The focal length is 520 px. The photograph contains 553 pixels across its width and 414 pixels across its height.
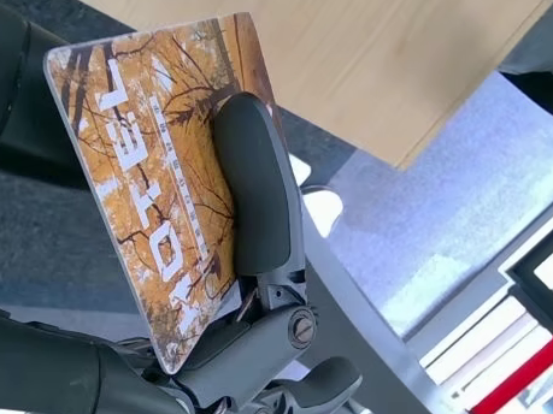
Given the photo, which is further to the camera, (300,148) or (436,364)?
(436,364)

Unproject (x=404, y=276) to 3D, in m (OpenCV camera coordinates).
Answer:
(0.718, 0.394, 2.925)

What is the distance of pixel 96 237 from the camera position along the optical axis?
1499mm

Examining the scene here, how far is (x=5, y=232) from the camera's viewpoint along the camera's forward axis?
4.345 ft

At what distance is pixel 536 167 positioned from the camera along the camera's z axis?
280.9 centimetres

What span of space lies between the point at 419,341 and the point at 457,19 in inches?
141.16

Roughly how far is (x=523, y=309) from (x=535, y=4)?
367.1 centimetres

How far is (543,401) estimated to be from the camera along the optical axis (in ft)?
11.366

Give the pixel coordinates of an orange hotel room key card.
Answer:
(154, 175)

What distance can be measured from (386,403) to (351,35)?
91.5cm

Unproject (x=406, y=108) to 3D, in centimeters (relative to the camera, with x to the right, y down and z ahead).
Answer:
(12.7, -9.5, 51.7)

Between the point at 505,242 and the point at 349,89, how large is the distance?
10.794 feet

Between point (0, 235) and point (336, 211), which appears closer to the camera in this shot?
point (0, 235)

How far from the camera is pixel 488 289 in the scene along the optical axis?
3573 mm

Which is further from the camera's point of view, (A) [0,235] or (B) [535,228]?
(B) [535,228]

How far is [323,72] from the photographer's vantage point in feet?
1.405

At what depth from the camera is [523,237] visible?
3429mm

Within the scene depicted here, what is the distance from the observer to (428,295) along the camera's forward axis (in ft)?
10.977
